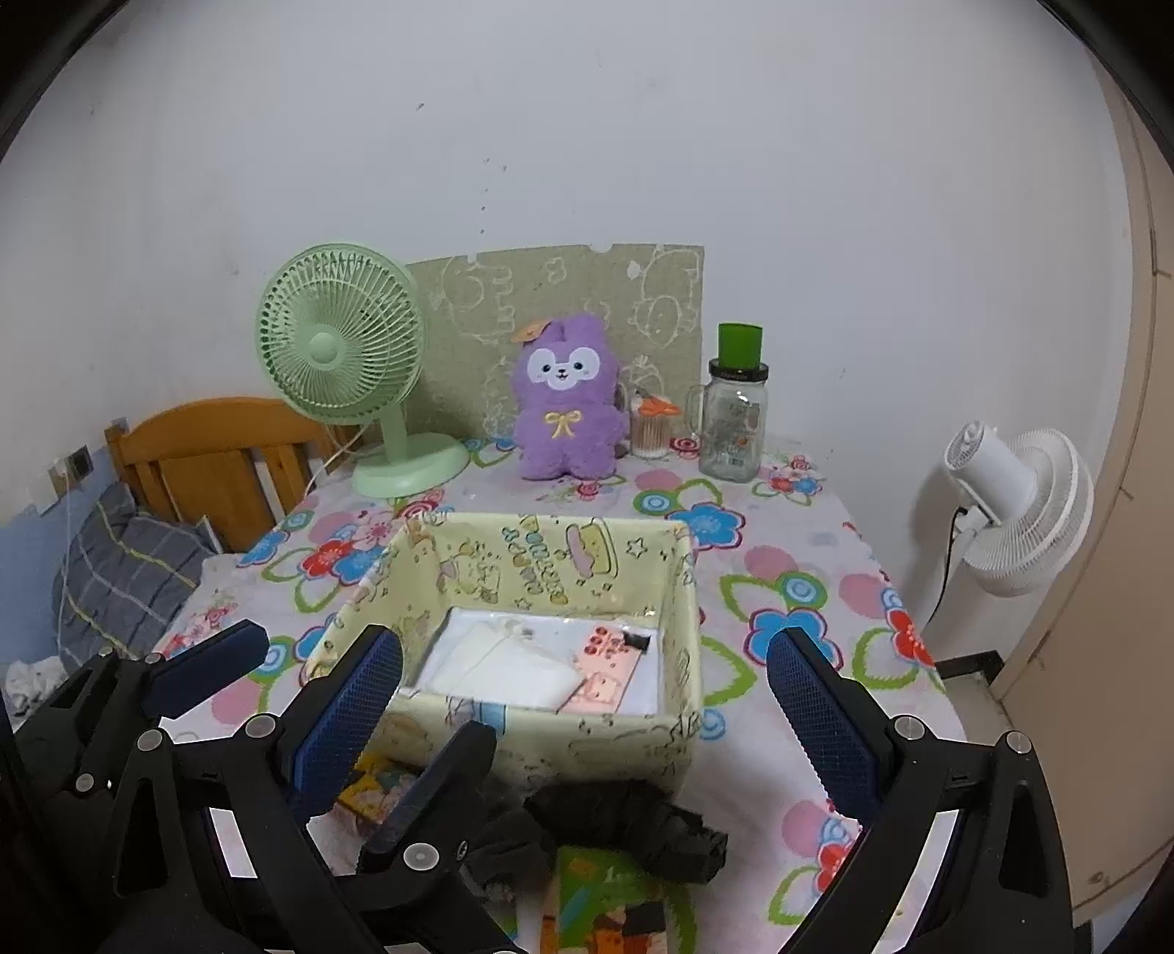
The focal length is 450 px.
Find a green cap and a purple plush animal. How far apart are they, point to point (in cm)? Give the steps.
Green cap: pixel (739, 343), depth ≈ 46.3 cm
Purple plush animal: pixel (569, 425), depth ≈ 53.4 cm
Offset across the image ≈ 21.1 cm
Depth offset = 53.4 - 46.3 = 7.1 cm
Straight-line distance = √(offset across the image² + depth offset²) = √(21.1² + 7.1²) = 22.3 cm
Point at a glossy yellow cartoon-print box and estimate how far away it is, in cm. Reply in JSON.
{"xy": [585, 568], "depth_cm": 31.2}
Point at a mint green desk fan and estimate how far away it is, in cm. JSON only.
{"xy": [340, 319], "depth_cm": 39.3}
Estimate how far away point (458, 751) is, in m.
0.092
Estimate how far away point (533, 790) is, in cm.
21.8
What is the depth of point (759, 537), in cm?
43.4
